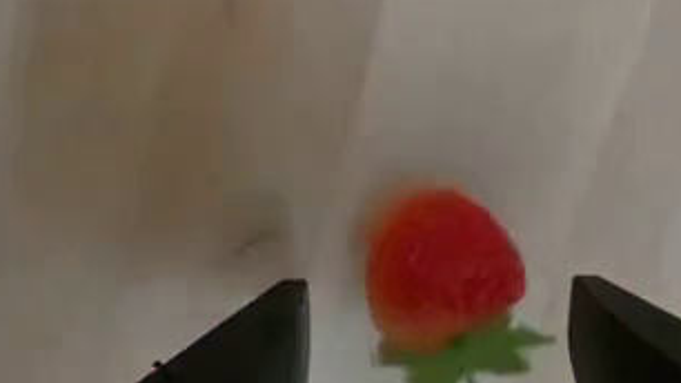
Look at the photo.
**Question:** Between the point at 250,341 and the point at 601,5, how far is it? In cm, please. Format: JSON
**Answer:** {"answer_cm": 8.0}

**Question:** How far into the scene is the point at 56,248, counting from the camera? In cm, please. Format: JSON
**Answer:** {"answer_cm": 10.8}

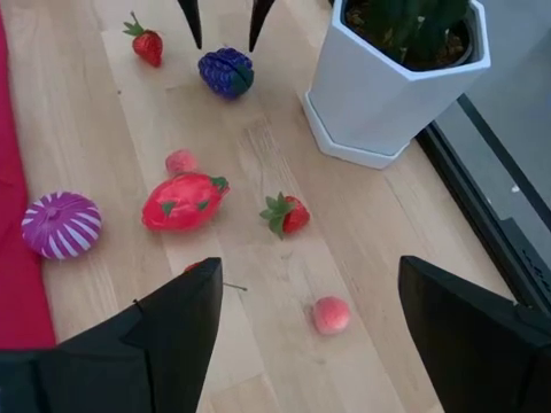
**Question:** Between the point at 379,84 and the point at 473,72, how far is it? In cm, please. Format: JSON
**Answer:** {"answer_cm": 7.3}

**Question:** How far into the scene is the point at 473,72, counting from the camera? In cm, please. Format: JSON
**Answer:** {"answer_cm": 28.7}

